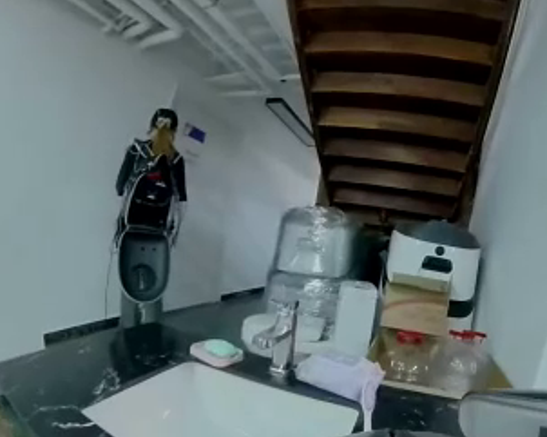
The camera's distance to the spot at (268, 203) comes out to 13.7 ft.
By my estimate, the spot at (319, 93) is 6.7 ft from the camera.
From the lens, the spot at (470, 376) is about 2.6 ft away.
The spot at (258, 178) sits 12.9 ft from the camera.
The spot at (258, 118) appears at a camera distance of 12.4 ft.
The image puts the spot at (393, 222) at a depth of 8.1 ft.
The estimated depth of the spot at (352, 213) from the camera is 9.1 ft.
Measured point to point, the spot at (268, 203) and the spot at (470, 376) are 11.8 ft apart.
